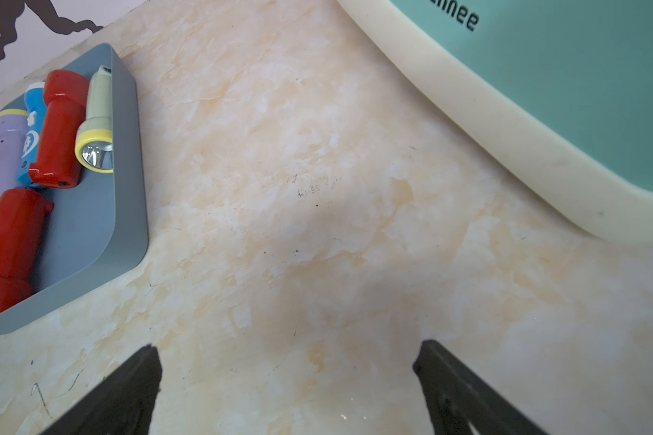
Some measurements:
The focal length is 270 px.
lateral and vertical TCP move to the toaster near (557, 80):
right by 119 millimeters / up by 83 millimeters
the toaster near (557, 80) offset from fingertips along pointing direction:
70 millimeters
